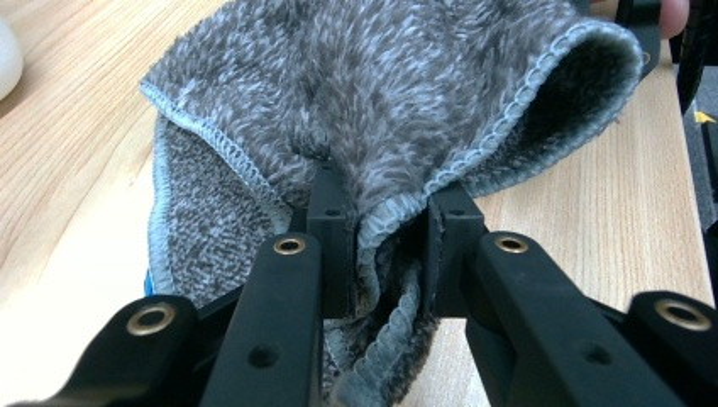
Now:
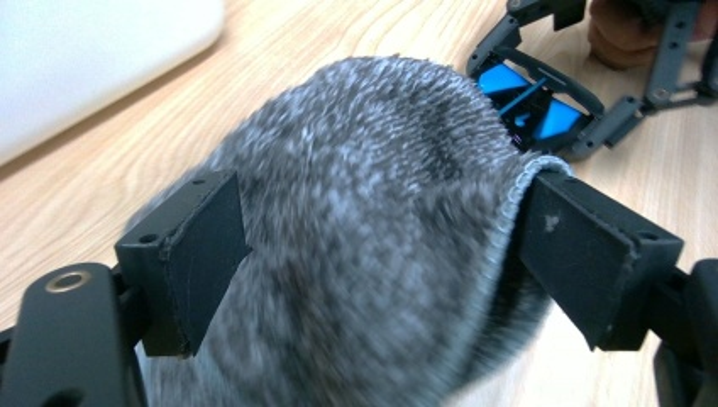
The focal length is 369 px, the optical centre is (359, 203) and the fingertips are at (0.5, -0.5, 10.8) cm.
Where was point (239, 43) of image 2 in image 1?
[54, 85]
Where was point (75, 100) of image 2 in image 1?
out of view
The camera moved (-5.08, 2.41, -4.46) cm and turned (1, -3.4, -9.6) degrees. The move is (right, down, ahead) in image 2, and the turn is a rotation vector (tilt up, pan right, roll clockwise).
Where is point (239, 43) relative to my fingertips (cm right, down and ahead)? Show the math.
Match in image 1: (54, 85)
Lens distortion: small
Corrected for the turn = (54, 85) rotated by (-1, 3.4, 9.6) degrees = (113, 52)
Parallax in x = 113 - 239 = -126 px
Pixels from centre = 113 - 359 = -246 px
Depth = (focal length × move right - pixels from centre × move ahead) / parallax = (369 × (-5.08) - (-246) × (-4.46)) / (-126) = (-1874.52 - 1097.16) / (-126) = -2971.68 / (-126) = 23.6 cm
Right of the camera = (x - centre x) × depth / focal length = (239 - 359) × 23.6 / 369 = -7.7 cm
Down from the camera = (y - centre y) × depth / focal length = (43 - 203) × 23.6 / 369 = -10.2 cm
Offset = (right, down, depth) - fingertips = (-7.7, -10.2, 23.6) - (0.5, -0.5, 10.8) = (-8.2, -9.7, 12.8) cm
Would the fingertips close on that exact spot? no
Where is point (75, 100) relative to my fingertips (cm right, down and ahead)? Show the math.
Match in image 1: out of view, so can't triangulate
Depth ≈ 18.4 cm
Right of the camera ≈ -14.3 cm
Down from the camera ≈ -5.2 cm
Offset = (right, down, depth) - fingertips = (-14.3, -5.2, 18.4) - (0.5, -0.5, 10.8) = (-14.8, -4.7, 7.6) cm
Would the fingertips close on that exact spot? no
